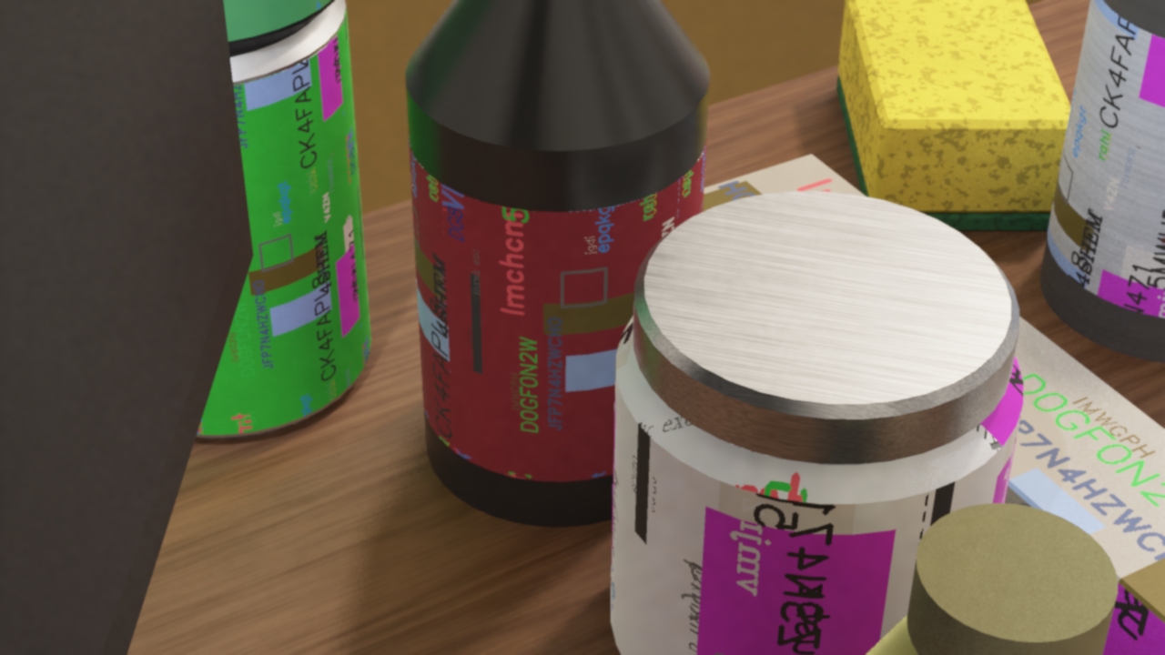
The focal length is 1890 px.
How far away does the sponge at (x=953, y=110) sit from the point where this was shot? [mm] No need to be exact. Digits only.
552
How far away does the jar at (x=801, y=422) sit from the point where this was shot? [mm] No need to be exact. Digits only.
350
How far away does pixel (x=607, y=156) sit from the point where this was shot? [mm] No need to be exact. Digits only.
402
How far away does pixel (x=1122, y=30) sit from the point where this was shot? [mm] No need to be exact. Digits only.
477
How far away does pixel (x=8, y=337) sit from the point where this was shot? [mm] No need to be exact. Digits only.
213
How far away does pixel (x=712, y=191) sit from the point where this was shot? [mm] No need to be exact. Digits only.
517
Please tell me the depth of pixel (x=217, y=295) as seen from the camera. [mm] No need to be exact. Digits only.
318
